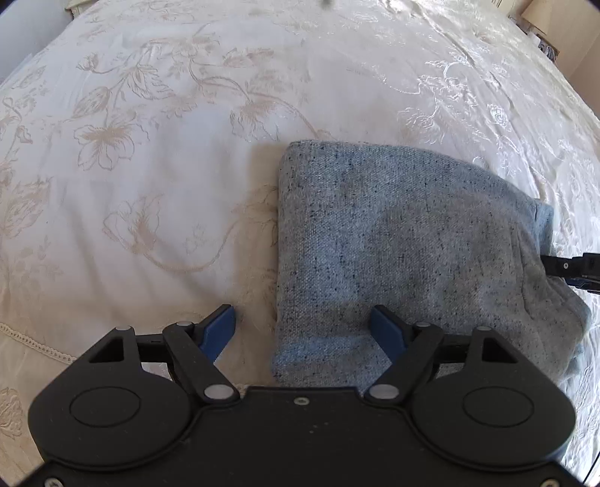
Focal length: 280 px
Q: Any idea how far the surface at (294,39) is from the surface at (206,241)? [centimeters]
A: Approximately 28.5 cm.
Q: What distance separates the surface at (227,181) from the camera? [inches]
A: Approximately 7.1 in.
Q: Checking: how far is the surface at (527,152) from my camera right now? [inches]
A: Approximately 11.0 in.
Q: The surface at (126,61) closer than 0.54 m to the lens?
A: Yes.
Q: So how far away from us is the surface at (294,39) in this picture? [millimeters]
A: Approximately 279 mm.
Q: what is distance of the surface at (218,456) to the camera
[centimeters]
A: Approximately 4.0 cm.
